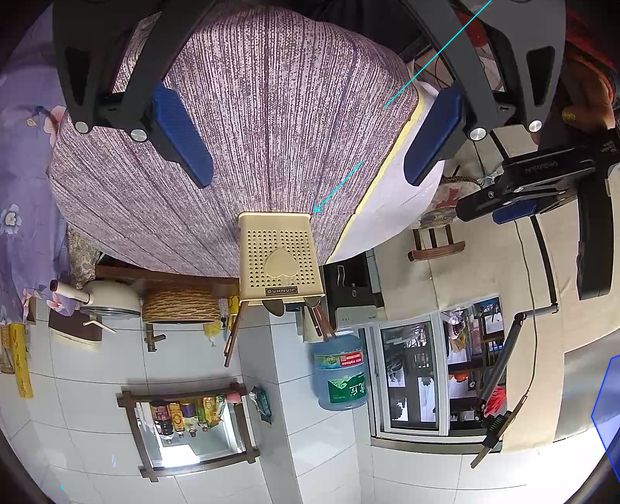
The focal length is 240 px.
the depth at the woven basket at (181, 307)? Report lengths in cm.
~82.4cm.
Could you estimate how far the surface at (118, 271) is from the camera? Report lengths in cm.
~65.6cm.
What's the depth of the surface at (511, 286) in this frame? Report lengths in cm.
~71.5cm.
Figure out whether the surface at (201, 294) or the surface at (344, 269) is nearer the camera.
The surface at (201, 294).
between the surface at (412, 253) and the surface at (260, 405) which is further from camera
The surface at (260, 405).
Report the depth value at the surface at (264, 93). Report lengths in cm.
~18.5cm.
